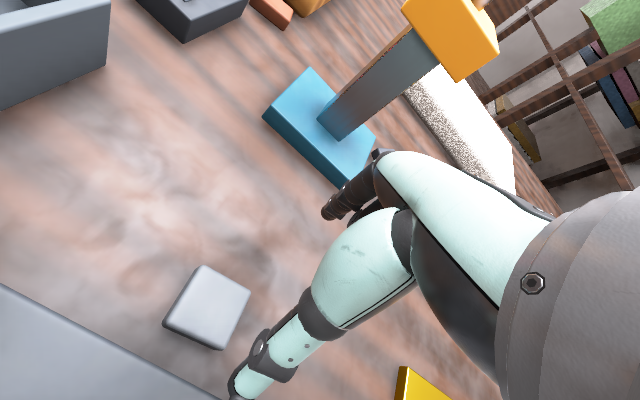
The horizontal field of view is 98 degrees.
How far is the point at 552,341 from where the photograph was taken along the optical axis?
39 mm

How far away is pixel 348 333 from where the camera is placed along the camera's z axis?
24.8 cm

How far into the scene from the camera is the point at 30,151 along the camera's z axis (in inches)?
6.27

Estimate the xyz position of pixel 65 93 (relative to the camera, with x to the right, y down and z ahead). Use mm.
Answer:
(-165, -69, 181)

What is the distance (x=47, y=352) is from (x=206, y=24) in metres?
0.272

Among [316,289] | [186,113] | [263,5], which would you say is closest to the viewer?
[316,289]

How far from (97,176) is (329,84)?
291 mm

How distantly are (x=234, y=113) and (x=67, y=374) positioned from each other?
0.709ft

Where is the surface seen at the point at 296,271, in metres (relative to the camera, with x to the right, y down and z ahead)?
(-0.020, 0.061, 0.239)

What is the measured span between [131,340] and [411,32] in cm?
27.6

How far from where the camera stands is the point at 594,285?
0.037 m

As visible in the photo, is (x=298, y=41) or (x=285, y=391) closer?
(x=285, y=391)

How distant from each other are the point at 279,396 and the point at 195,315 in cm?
8.6

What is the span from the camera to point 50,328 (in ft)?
0.322

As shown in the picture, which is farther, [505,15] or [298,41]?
[505,15]

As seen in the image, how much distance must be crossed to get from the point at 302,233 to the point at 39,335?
0.595 feet

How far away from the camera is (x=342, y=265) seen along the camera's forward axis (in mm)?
93

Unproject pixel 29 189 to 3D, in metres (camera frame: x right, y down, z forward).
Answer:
(-0.160, -0.006, 0.153)

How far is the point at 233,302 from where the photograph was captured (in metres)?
0.182

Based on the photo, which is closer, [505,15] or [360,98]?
[360,98]

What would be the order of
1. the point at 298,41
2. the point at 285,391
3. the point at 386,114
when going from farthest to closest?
the point at 386,114 → the point at 298,41 → the point at 285,391

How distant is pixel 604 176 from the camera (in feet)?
6.542

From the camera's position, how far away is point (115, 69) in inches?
8.13
